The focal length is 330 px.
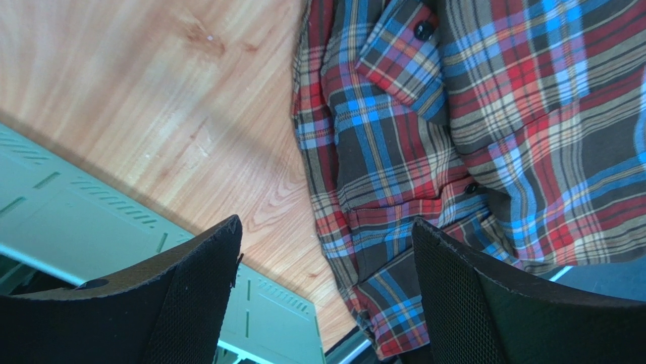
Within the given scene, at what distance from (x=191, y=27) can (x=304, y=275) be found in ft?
0.745

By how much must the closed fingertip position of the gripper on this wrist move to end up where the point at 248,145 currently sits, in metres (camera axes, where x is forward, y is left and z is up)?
(0.102, 0.060, 0.049)

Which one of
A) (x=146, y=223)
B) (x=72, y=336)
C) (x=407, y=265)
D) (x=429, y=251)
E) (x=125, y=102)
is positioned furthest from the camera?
(x=407, y=265)

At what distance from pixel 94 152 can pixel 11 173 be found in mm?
48

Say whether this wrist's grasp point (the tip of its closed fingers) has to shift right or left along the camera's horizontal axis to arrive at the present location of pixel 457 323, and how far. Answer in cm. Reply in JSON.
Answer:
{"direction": "right", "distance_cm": 4.0}

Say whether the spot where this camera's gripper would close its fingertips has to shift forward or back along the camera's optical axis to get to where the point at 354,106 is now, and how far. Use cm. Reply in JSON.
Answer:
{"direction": "forward", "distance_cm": 9.7}

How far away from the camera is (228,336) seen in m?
0.221

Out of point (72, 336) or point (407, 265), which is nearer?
point (72, 336)

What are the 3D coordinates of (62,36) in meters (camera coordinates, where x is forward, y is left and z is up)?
(0.200, 0.163, 0.092)

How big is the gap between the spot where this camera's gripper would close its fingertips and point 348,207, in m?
0.142

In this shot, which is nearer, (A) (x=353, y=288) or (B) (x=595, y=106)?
(B) (x=595, y=106)

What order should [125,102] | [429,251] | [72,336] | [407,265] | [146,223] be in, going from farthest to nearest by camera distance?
[407,265], [146,223], [125,102], [429,251], [72,336]

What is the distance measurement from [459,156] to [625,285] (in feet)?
1.083

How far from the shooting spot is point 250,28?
0.711 feet

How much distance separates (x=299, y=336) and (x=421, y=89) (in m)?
0.224

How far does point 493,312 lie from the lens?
0.078 meters

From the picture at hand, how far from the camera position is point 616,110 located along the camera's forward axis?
0.236 meters

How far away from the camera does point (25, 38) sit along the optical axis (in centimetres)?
19.7

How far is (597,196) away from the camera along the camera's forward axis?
10.52 inches

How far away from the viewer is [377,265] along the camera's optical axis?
0.326 metres

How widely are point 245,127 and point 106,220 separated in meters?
0.112

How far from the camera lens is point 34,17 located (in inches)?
7.62

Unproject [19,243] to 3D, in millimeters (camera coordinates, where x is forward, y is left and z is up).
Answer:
(166, 157, -30)

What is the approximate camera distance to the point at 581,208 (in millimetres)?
272

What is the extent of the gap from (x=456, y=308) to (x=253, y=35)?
20.3 cm

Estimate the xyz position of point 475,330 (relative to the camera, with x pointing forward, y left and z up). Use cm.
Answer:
(8.7, -4.0, -3.9)

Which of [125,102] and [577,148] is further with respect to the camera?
[577,148]
